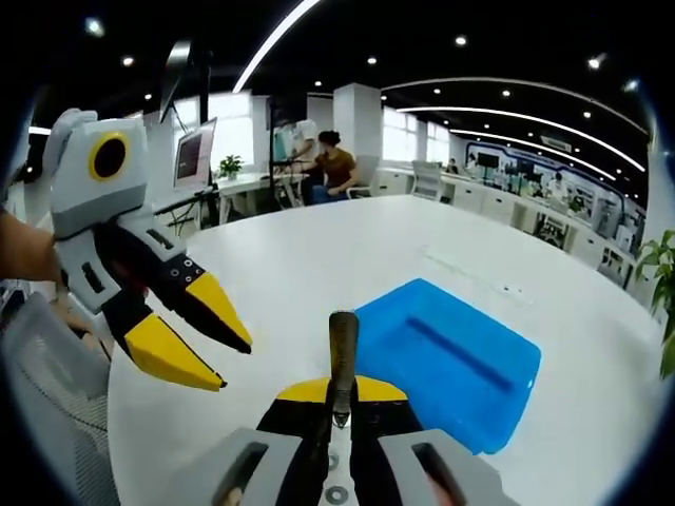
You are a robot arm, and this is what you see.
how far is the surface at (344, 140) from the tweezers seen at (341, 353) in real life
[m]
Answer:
around 4.256 meters
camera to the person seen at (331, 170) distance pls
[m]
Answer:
around 2.033 meters
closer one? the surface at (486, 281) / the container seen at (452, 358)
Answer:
the container seen at (452, 358)
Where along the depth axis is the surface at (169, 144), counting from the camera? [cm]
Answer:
around 277.6 centimeters
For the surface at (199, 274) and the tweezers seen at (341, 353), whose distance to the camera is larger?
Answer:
the surface at (199, 274)
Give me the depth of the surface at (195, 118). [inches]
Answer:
around 113.4 inches
